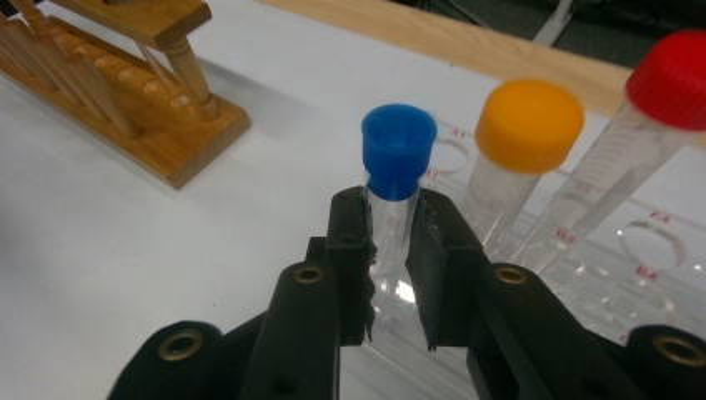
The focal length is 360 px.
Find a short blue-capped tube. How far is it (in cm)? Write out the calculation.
Location: (398, 127)
Edge pixels: (398, 104), (398, 200)
Size in pixels = 200 − 104 = 96 px
Actual size ≈ 1.9 cm
Depth = focal length × actual size ÷ size in pixels = 360 × 1.9 ÷ 96 = 7.1 cm
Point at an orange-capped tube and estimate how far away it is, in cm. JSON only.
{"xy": [530, 122], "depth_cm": 7.5}
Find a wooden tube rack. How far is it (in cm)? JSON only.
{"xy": [149, 107], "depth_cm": 24.4}
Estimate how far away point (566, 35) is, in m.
1.38
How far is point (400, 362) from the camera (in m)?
0.16
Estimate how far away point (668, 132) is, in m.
0.08
